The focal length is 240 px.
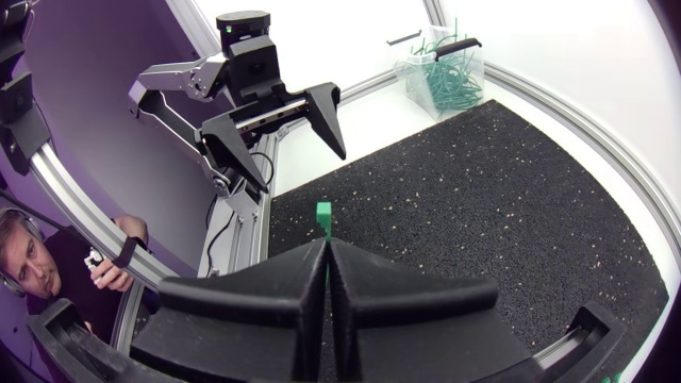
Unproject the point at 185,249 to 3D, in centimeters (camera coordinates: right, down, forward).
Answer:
(-95.8, 46.4, 134.7)

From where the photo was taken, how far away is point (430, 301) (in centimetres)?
3.6

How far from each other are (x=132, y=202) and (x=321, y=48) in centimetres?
130.5

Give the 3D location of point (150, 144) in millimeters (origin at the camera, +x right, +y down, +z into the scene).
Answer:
(-1195, -235, 1271)

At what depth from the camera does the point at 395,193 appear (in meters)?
0.409

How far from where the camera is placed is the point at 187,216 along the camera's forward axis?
1.449m

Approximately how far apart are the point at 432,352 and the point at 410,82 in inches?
24.20

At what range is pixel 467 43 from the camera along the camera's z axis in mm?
361

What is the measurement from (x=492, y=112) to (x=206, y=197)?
181.9cm

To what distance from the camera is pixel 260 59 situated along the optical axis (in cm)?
20.3

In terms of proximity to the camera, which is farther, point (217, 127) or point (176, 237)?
point (176, 237)

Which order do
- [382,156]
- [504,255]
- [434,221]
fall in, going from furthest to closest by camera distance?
[382,156], [434,221], [504,255]

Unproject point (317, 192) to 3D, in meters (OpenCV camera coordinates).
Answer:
(-0.027, 0.026, 0.504)

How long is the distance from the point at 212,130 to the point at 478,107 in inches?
21.16

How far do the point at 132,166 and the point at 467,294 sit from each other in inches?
64.06

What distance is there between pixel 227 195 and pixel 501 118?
23.62 inches

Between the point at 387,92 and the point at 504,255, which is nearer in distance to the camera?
the point at 504,255

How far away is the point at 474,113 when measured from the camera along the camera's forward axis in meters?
0.460

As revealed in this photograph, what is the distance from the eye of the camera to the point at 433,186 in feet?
1.247

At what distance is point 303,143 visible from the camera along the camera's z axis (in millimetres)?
724

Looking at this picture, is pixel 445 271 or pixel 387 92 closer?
pixel 445 271

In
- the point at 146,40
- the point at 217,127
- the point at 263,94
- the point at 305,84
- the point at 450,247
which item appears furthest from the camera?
the point at 146,40

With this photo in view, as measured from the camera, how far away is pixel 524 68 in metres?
0.416
